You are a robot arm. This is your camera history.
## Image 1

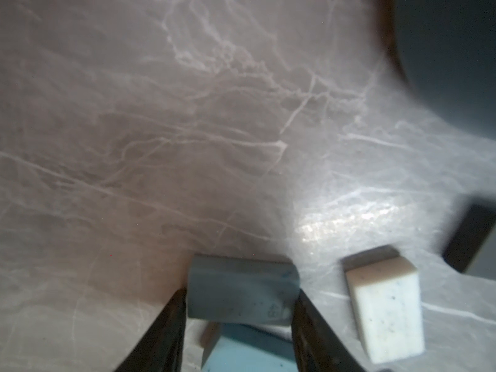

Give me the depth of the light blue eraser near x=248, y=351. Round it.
9 centimetres
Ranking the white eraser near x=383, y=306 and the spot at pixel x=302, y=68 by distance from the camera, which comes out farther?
the white eraser near x=383, y=306
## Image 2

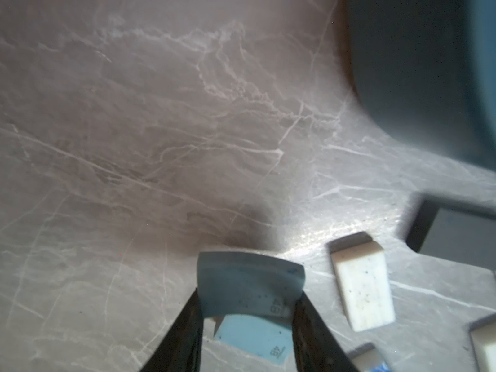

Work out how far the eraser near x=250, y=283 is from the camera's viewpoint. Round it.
8 centimetres
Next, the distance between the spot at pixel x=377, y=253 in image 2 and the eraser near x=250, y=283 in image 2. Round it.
7 centimetres
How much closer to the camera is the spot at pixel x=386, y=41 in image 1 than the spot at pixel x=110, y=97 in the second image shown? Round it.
3 centimetres
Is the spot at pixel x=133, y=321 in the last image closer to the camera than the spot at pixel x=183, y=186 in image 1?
nope
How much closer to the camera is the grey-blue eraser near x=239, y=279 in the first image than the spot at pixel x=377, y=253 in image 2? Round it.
2 centimetres
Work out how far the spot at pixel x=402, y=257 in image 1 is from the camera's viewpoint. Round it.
9 centimetres
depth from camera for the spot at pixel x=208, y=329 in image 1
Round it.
10 centimetres
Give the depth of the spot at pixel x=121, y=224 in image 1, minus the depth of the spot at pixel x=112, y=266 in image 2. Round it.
-4 centimetres
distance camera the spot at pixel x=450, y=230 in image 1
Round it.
9 centimetres
